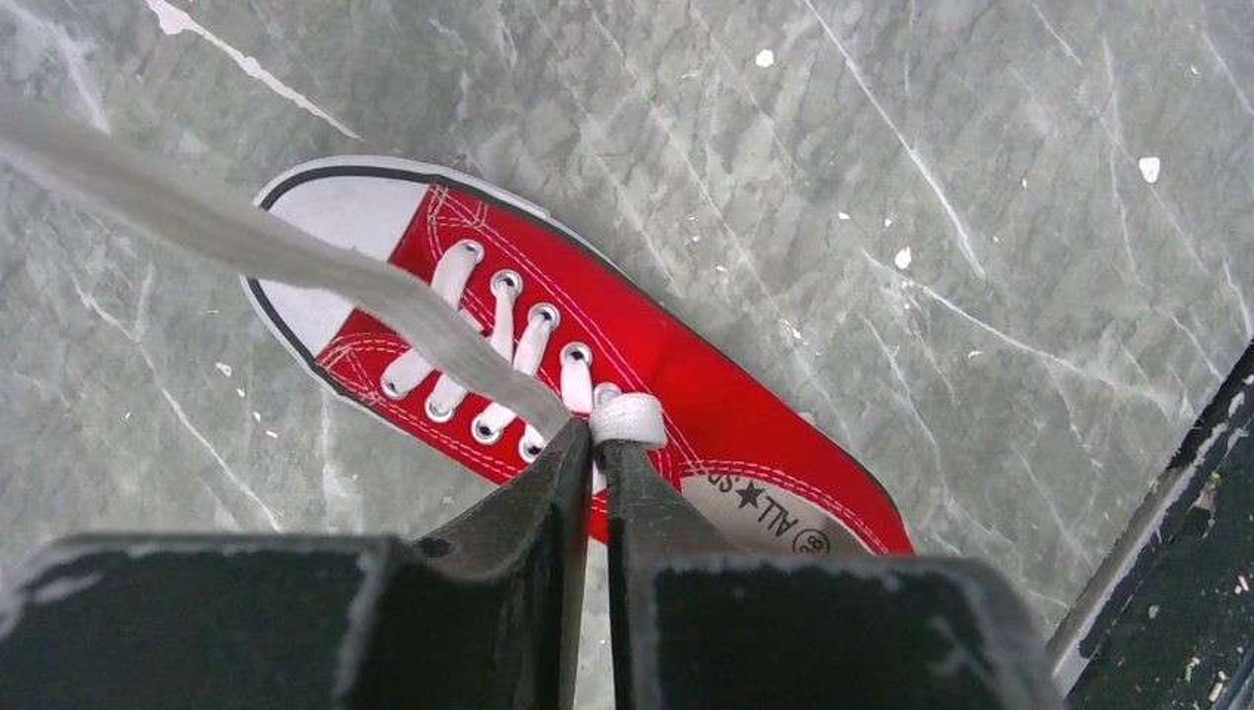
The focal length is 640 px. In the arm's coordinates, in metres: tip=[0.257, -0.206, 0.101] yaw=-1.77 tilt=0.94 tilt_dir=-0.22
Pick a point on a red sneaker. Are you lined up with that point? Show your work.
Red sneaker: pixel (763, 474)
Where the gripper would land if lowered vertically: (604, 417)
Gap right in the picture ≈ 0.049 m
Gap up in the picture ≈ -0.015 m
Picture right, in the arm's axes = (cos(yaw), sin(yaw)) = (cos(-1.77), sin(-1.77)) = (-0.198, -0.980)
Picture up, in the arm's axes = (-sin(yaw), cos(yaw)) = (0.980, -0.198)
Move = gap right · picture right + gap up · picture up = 0.049 · (-0.198, -0.980) + (-0.015) · (0.980, -0.198) = (-0.024, -0.045) m
Target = tip + move = (0.257, -0.206) + (-0.024, -0.045) = (0.233, -0.251) m
Distance to move = √((-0.024)² + (-0.045)²) = 0.051 m
Lined up (within 0.02 m)? 0.051 ≥ 0.02, so no
